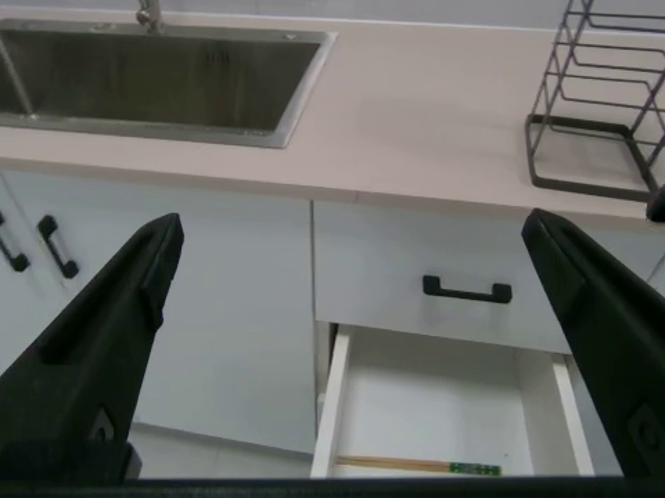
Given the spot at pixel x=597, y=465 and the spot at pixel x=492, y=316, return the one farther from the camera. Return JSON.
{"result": "spot at pixel x=597, y=465"}
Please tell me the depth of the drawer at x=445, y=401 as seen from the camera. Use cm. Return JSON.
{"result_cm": 74.4}
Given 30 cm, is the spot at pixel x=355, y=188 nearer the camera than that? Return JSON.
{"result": false}
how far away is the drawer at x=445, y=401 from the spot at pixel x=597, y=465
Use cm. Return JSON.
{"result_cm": 31.2}
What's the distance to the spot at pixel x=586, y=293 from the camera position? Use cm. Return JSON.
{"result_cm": 10.4}
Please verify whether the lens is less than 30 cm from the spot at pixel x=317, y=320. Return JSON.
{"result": false}
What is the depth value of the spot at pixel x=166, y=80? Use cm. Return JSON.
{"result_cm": 90.1}
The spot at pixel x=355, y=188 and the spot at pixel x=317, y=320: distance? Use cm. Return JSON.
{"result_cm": 23.8}
